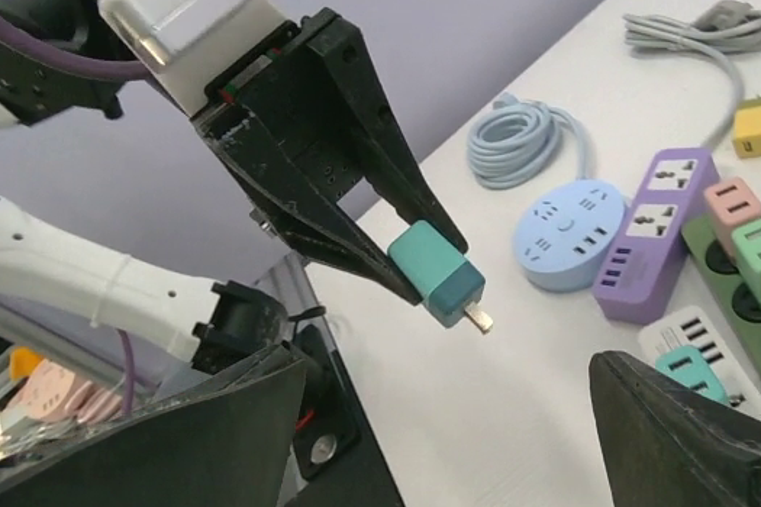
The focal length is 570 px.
what sideways move puts the gripper in line with the teal plug @ (439, 273)? Answer in mm. Format: JSON Count right as positive.
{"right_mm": -5}
Is the white power strip @ (687, 325) at a distance of less than 600 mm from the tips of the gripper fingers? Format: JSON
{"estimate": true}
L/R offset to the green power strip @ (755, 332) from the tips? Answer in mm. Format: JSON Count right as positive.
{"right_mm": 191}
How much reach is still needed along the approach axis to get level with the green power strip @ (755, 332)? Answer in mm. Format: JSON
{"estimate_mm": 124}
How far forward, along the gripper's axis, is the teal plug @ (439, 273) from the tips of the jaws? Answer in mm. Format: JSON
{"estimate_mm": 96}
